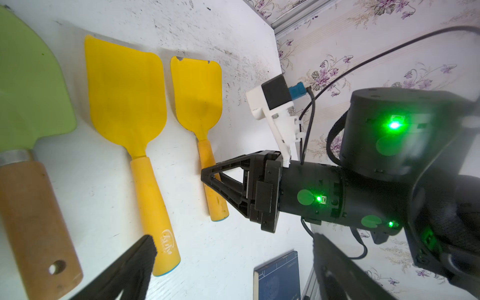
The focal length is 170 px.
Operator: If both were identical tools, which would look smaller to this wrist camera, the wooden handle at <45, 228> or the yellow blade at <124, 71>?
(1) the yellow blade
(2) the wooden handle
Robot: (1) the yellow blade
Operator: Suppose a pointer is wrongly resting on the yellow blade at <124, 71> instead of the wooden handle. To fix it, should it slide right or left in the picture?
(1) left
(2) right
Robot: (1) left
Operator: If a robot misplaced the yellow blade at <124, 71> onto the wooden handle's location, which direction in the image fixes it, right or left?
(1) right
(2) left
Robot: (1) right
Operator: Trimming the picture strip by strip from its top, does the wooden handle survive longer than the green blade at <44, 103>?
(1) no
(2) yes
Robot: (2) yes
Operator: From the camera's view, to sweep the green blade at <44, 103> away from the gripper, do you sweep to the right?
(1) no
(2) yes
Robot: (1) no
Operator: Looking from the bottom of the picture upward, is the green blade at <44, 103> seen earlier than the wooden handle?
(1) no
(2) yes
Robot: (1) no
